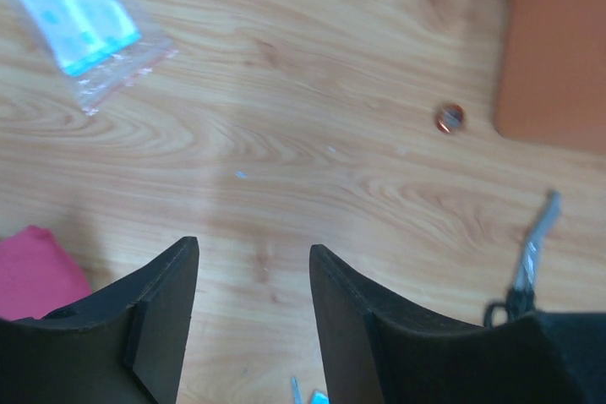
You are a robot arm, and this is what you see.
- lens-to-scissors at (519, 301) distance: 0.338 meters
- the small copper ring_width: 0.028 meters
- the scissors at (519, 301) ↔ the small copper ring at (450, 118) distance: 0.183 meters
